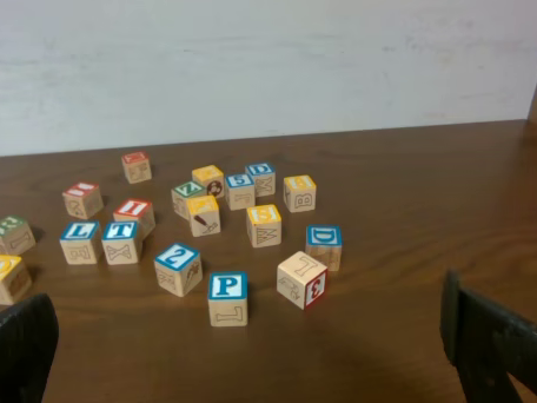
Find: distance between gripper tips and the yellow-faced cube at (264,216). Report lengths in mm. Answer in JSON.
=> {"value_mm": 287}
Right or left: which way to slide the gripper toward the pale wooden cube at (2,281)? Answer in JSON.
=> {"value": "left"}
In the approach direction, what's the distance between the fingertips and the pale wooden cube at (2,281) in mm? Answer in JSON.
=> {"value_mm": 180}
